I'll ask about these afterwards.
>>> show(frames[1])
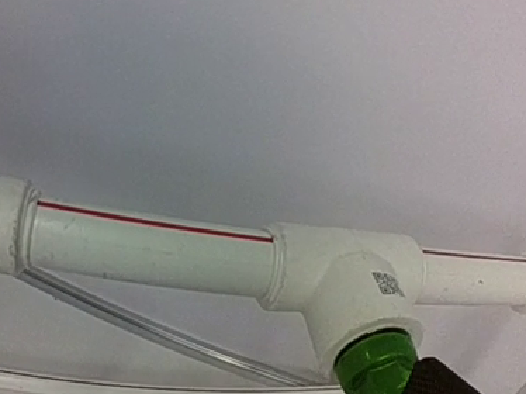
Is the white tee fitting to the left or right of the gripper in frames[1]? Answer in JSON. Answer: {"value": "right"}
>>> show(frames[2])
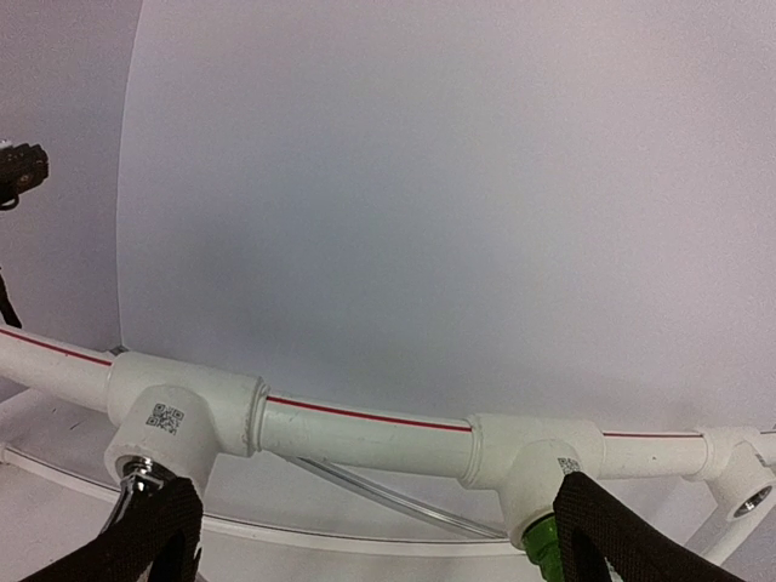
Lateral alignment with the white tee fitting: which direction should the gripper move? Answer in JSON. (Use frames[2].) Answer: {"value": "left"}
